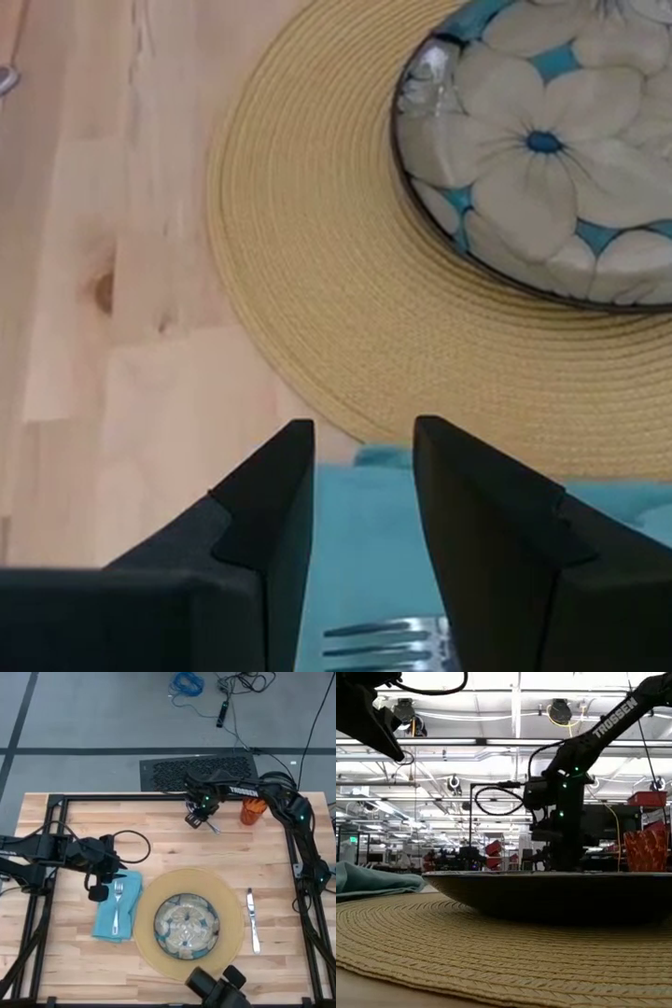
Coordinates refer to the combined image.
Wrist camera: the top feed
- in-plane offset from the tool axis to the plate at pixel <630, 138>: 0.152 m right and 0.049 m up.
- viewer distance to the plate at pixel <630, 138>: 0.311 m.
